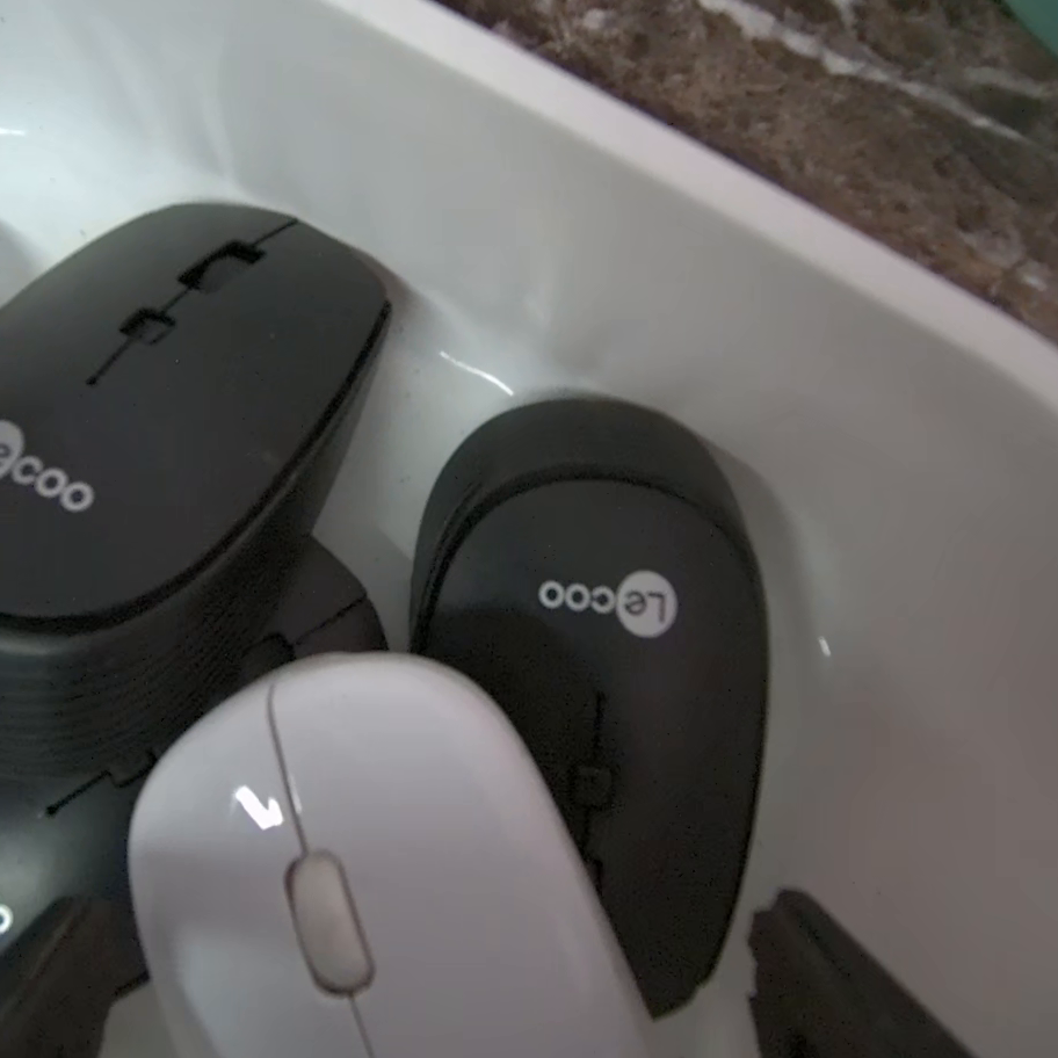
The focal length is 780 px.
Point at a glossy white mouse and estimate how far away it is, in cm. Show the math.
Location: (361, 766)
Endpoints: (174, 1044), (595, 894)
Size in pixels = sqrt((595 - 174)^2 + (1044 - 894)^2) = 447 px
Physical size: about 5.6 cm
Distance from the camera = focal length * physical size / size in pixels = 780 * 5.6 / 447 = 9.8 cm
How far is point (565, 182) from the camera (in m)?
0.102
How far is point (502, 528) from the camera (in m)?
0.122
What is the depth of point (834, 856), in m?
0.137
